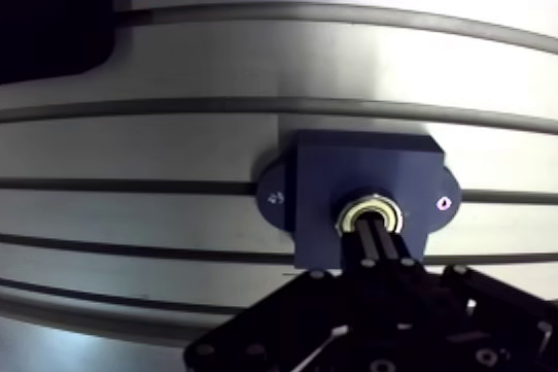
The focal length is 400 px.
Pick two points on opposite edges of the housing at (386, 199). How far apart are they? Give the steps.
Actual size ≈ 11.8 cm
Opposite edges: (256, 199), (460, 199)
Size in pixels = 460 − 256 = 204 px
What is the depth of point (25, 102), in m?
0.199
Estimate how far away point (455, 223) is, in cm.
23.8
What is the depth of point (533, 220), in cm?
23.7
